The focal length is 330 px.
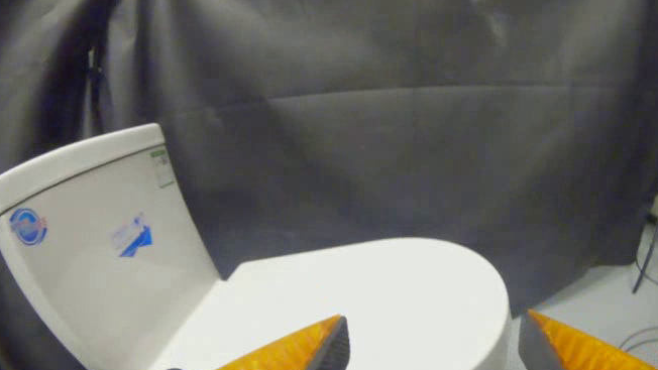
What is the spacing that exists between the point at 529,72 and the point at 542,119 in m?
0.112

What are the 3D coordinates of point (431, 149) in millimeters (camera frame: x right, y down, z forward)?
(183, -75, 577)

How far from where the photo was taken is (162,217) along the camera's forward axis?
1.716ft

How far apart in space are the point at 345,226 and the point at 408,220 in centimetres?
12.5

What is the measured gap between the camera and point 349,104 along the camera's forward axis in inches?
22.59

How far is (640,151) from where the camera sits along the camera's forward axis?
0.504 m

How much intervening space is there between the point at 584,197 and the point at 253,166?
69.9 cm

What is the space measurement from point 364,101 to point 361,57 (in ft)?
0.296

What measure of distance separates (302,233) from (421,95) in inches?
15.12

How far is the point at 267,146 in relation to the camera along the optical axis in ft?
2.072

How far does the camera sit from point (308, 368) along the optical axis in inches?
4.13

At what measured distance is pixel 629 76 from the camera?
45.1 centimetres

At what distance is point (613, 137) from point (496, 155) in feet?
0.945

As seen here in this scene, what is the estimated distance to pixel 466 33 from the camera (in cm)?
50.6

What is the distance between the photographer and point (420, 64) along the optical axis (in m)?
0.532

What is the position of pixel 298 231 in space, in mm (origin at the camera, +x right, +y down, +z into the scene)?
(-66, 106, 674)

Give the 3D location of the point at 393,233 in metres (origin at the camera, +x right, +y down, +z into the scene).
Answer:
(0.126, 0.112, 0.649)

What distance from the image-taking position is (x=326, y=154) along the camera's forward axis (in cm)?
61.1
